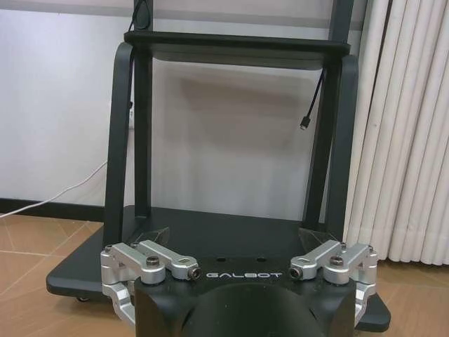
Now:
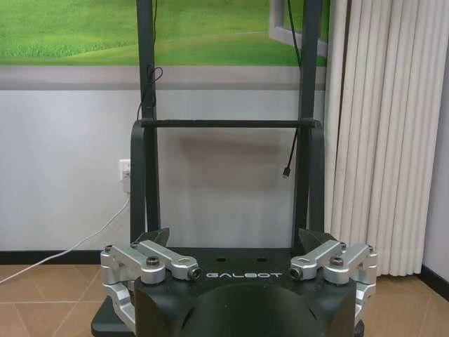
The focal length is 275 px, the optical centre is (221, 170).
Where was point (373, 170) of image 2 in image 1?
[416, 128]
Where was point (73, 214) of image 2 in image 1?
[56, 161]
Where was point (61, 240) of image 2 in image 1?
[41, 189]
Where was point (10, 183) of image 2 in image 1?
out of view
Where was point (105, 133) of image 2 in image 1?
[94, 68]
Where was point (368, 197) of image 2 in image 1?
[405, 163]
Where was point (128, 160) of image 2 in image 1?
hidden
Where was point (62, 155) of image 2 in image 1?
[45, 91]
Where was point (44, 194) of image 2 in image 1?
[25, 135]
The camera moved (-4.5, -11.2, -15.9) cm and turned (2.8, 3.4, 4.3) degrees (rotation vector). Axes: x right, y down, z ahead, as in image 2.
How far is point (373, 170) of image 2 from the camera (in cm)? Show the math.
Match in image 1: (416, 128)
Lens distortion: small
With the camera's turn undone = (416, 128) rotated by (-2.8, -3.4, -4.3) degrees = (388, 130)
Shift in y = 130 - 170 = -40 px
Pixels from centre = 130 - 170 = -40 px
Depth = (focal length * move down - pixels from centre * move ahead) / shift = (275 * (-11.2) - (-40) * (-15.9)) / (-40) = (-3080 - 636) / (-40) = -3716 / (-40) = 92.9 cm
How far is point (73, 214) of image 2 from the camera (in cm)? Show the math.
Match in image 1: (56, 161)
Lens distortion: small
With the camera's turn undone = (56, 161) rotated by (-2.8, -3.4, -4.3) degrees = (33, 188)
Shift in x = 33 - 73 = -40 px
Pixels from centre = 33 - 221 = -188 px
Depth = (focal length * move right - pixels from centre * move ahead) / shift = (275 * (-4.5) - (-188) * (-15.9)) / (-40) = (-1237.5 - 2989.2) / (-40) = -4226.7 / (-40) = 105.7 cm
